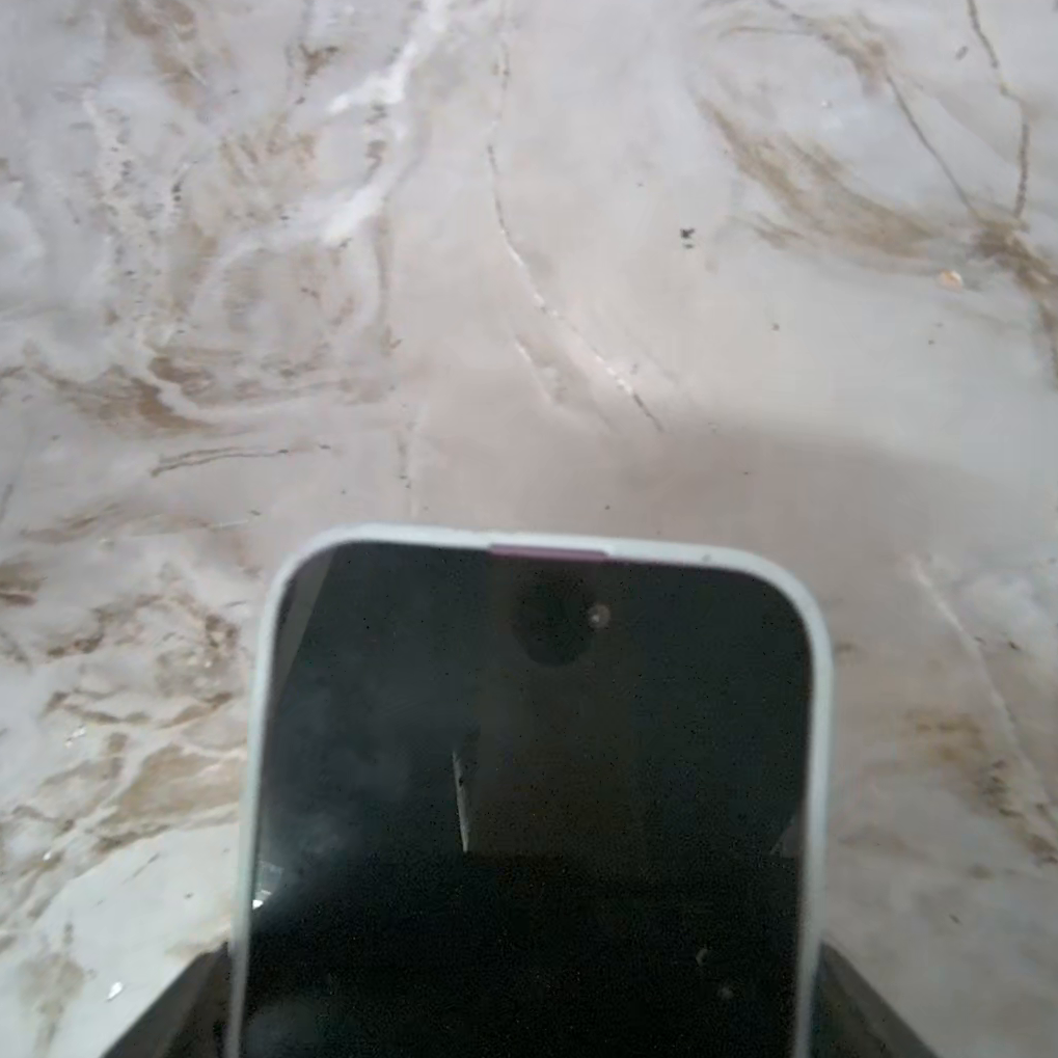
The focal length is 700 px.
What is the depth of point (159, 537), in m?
0.193
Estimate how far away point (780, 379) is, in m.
0.170
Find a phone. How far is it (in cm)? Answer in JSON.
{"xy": [525, 941], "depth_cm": 8.9}
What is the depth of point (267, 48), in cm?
23.3
